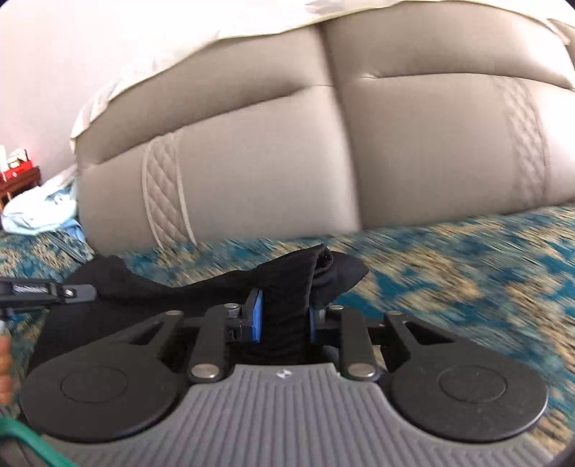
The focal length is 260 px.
Is it the case that the surface at (74,207) lies farther from the camera than the surface at (425,260)?
Yes.

What distance separates the surface at (105,70) from the camera? Report lengths in millimetres. Answer in a sentence.
Its depth is about 567 mm.

Could you estimate how far the surface at (386,163) is from the camera? Report lengths in millimetres. Tell me briefly.
386 mm or so.

What's the camera depth reading for the surface at (160,156)? Report lengths in millimetres. Tell me briefly.
Roughly 451 mm from the viewpoint.

Give me the range from the camera to the surface at (457,203). Report lengths in millimetres. Tell me briefly.
Around 359 mm.

What's the camera's distance to the surface at (228,195)? Report lengths in millimetres. Answer in a sentence.
I'd say 432 mm.

how far away is the surface at (457,203) from the surface at (74,207)
Report lengths in millimetres. Answer in a sentence.
It's about 858 mm.

